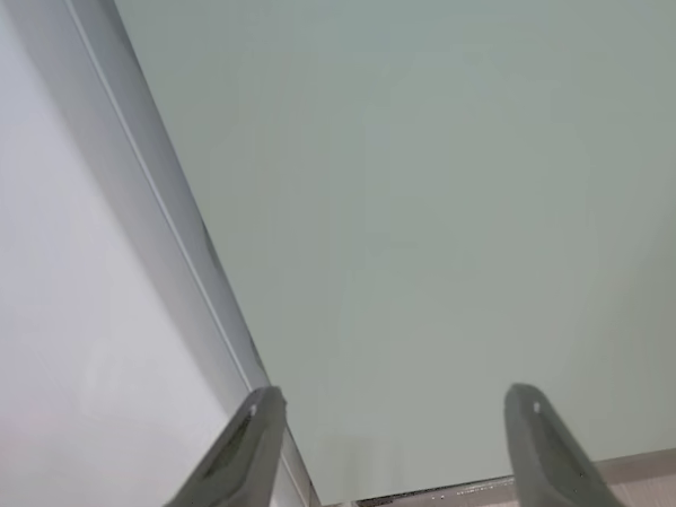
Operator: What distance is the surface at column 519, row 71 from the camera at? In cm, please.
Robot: 26.5cm from the camera.
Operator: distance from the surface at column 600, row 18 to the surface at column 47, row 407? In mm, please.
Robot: Close to 378mm.
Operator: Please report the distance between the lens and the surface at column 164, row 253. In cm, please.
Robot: The surface at column 164, row 253 sits about 30.8cm away.
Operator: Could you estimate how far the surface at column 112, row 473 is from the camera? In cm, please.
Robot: It's about 40.3cm away.
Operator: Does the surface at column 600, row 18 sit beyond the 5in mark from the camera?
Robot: Yes.
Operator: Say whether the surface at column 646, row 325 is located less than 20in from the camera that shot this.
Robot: Yes.
